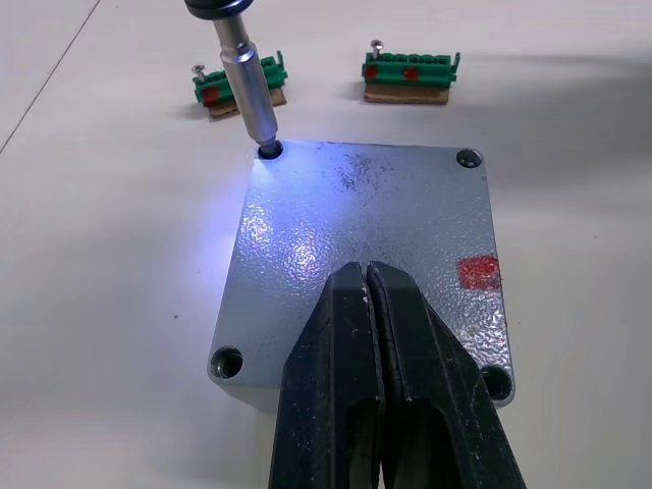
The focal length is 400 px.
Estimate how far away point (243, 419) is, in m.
0.139
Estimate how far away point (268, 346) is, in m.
0.096
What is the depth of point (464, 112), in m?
0.215
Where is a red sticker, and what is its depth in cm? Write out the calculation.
Pixel: (479, 272)
Opposite edges: (458, 273), (499, 273)
Span in the image = 499 - 458 = 41 px
True span ≈ 1.1 cm
Distance = focal length × true span / span in the image = 400 × 1.1 / 41 = 10.7 cm
